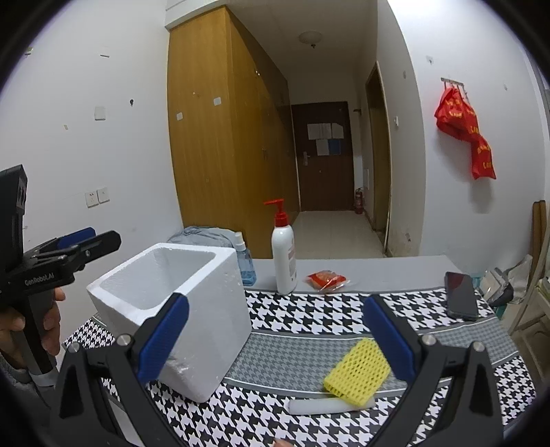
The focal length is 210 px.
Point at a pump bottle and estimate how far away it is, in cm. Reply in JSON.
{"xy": [283, 254], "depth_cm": 41.2}
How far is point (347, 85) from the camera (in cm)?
295.7
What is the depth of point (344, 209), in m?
3.826
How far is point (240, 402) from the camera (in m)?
0.211
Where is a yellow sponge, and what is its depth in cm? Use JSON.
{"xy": [357, 372], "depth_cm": 21.8}
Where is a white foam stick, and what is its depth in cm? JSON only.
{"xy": [329, 405], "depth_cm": 18.6}
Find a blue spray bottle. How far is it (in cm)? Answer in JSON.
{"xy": [245, 261], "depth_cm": 48.5}
